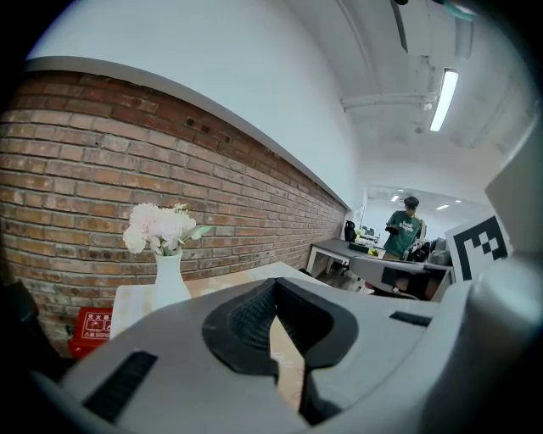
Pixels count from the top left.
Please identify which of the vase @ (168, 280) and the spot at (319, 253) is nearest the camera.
vase @ (168, 280)
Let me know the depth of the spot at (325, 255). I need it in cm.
219.7
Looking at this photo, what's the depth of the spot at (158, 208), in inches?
7.7
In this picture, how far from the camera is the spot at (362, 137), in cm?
246.6
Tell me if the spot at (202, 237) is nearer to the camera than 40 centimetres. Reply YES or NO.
NO.
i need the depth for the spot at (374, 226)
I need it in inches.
213.3
